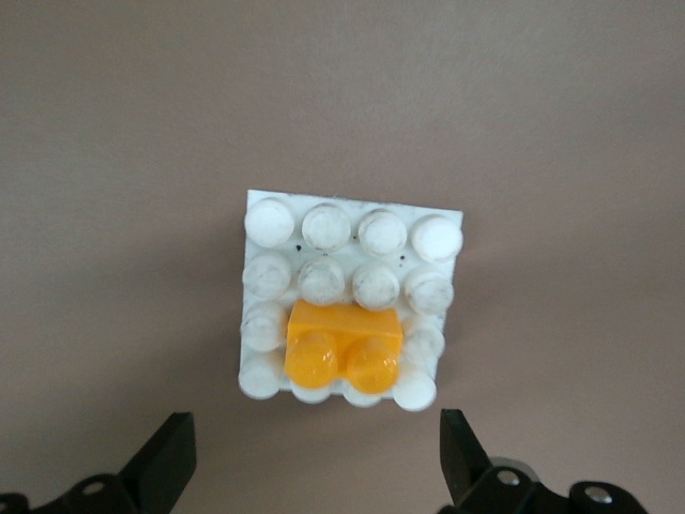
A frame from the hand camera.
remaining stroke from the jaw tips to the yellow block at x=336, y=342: 4.8 cm
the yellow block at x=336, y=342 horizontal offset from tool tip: 0.6 cm right
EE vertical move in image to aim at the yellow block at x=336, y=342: Up
